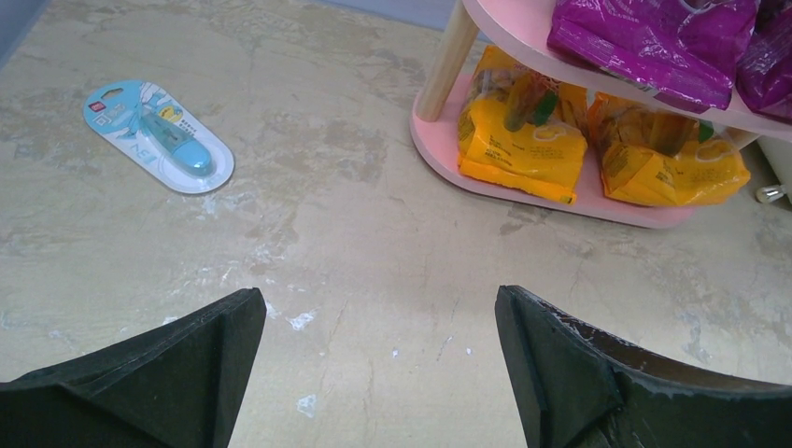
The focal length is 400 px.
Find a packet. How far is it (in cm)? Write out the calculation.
Position in the image: (523, 145)
Opposite edges: (464, 106), (585, 141)
Apparent size = √((585 - 464)² + (141 - 106)²) = 126 px
True size ≈ 13.3 cm
Distance from the camera = focal length · true size / apparent size = 400 · 13.3 / 126 = 42.2 cm
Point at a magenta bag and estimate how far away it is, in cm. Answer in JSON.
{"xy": [669, 44], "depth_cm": 27.3}
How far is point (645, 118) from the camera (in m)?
0.454
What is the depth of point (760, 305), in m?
0.493
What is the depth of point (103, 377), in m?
0.070
